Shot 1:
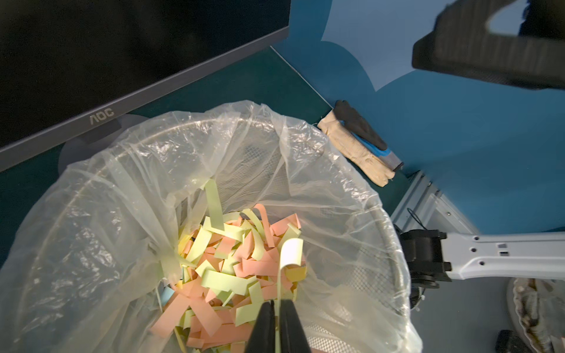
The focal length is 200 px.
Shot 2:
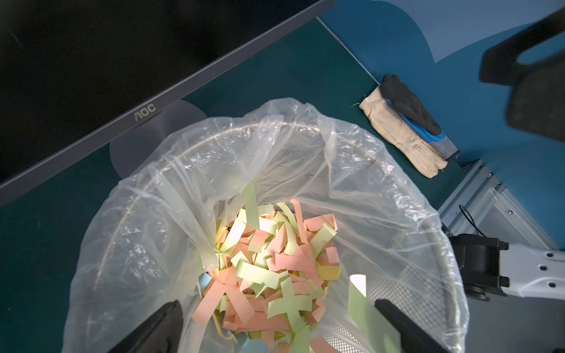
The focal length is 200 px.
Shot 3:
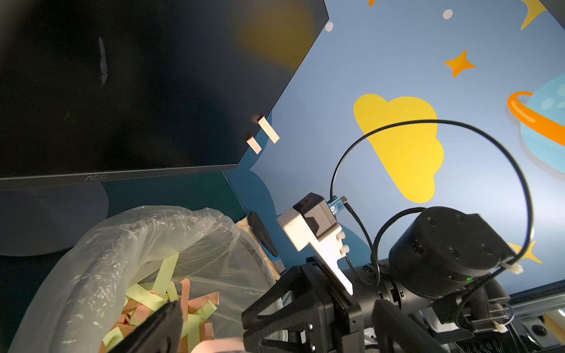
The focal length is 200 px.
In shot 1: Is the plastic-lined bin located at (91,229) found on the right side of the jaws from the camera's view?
No.
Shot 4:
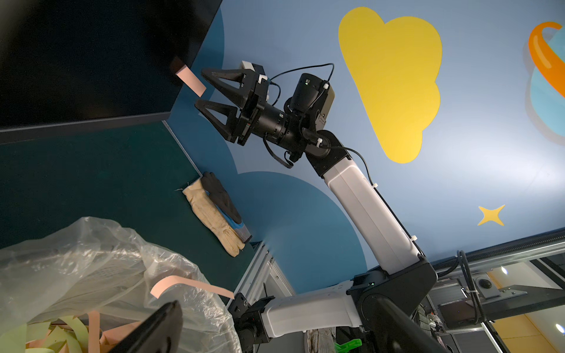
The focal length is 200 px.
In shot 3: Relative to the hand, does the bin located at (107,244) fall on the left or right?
Left.
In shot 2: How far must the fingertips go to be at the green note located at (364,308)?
0.043 meters.
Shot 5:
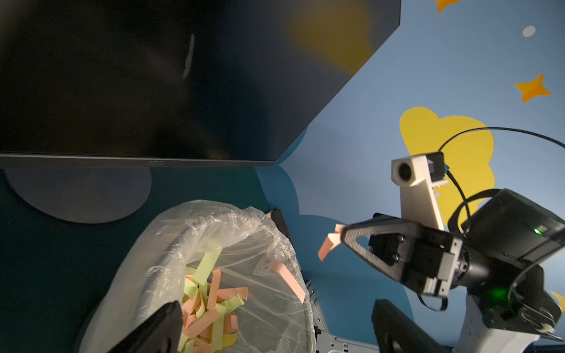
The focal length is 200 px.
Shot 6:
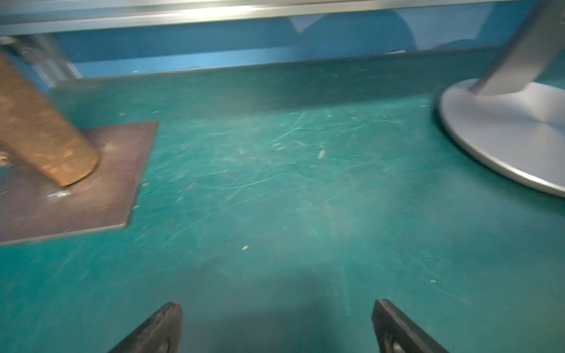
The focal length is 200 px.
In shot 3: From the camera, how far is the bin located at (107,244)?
0.168 meters.
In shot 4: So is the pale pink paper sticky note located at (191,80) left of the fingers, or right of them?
Left.
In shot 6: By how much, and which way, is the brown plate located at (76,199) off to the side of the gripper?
0.185 meters to the left.
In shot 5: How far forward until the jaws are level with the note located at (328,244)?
0.110 meters.
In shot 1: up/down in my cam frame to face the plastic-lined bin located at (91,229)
Up.
